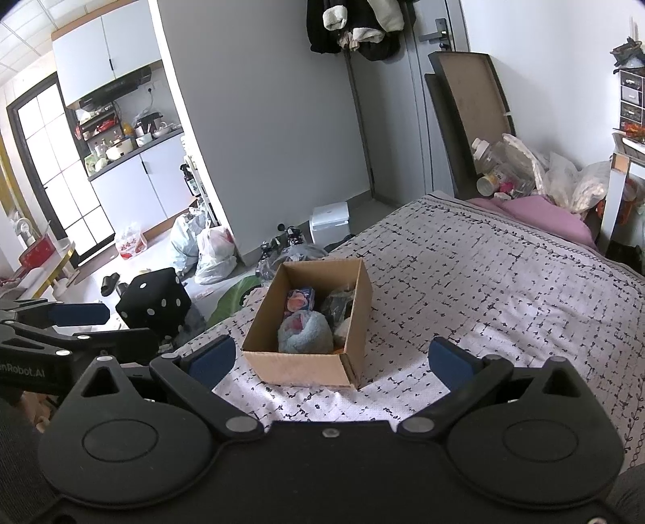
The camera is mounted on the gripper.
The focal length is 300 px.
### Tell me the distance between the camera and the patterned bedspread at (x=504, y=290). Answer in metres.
Approximately 0.486 metres

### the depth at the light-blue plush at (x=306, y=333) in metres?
Approximately 0.441 metres

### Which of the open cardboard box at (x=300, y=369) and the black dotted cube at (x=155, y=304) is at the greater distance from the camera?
The black dotted cube

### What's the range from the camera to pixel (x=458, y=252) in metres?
Approximately 0.597 metres

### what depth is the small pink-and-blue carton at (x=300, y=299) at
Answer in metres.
Approximately 0.534 metres

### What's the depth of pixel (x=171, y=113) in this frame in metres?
Approximately 2.231 metres

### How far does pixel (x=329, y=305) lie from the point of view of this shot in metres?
Approximately 0.501 metres

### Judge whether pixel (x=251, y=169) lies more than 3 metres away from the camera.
No

